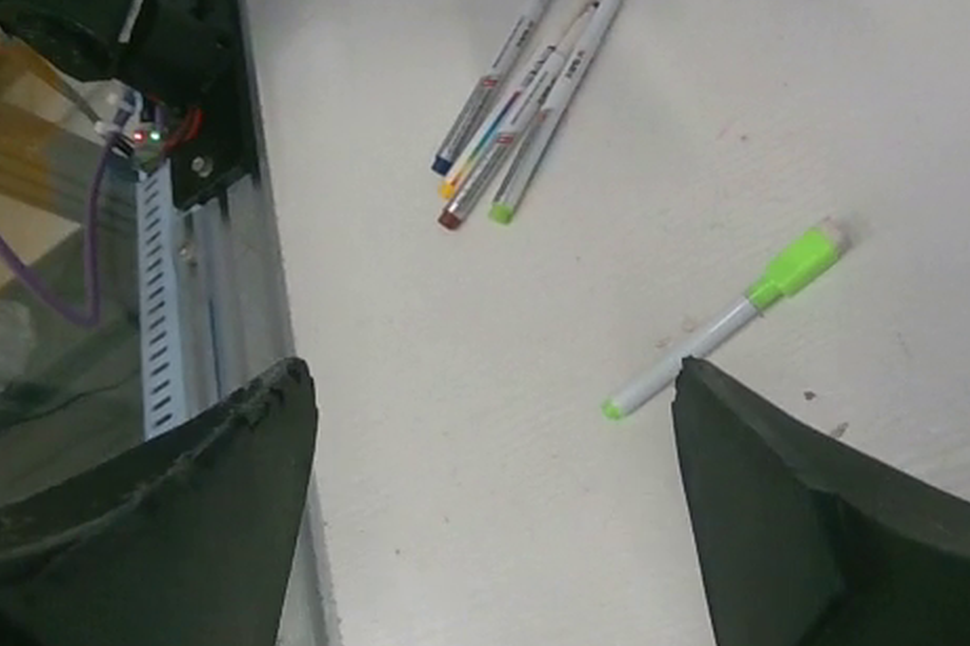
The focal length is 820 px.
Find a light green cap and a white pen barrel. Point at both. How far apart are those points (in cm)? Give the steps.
Light green cap: pixel (821, 247), depth ≈ 29.8 cm
White pen barrel: pixel (741, 314), depth ≈ 31.2 cm
Gap across the image ≈ 3.5 cm
Depth gap = 31.2 - 29.8 = 1.4 cm
Distance = √(gap across the image² + depth gap²) = √(3.5² + 1.4²) = 3.8 cm
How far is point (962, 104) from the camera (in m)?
0.297
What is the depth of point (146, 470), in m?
0.092
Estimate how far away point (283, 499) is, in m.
0.126
